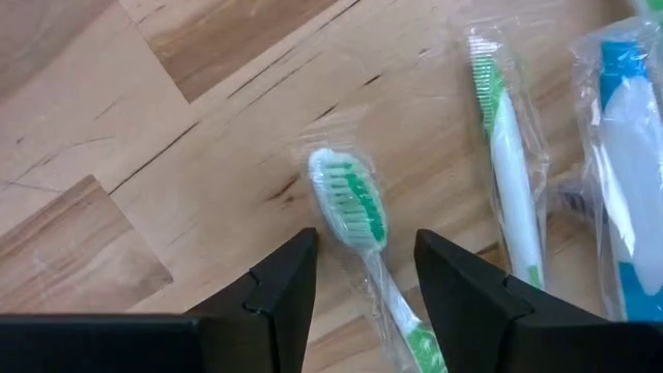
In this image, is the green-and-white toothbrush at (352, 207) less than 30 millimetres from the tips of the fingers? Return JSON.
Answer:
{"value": true}
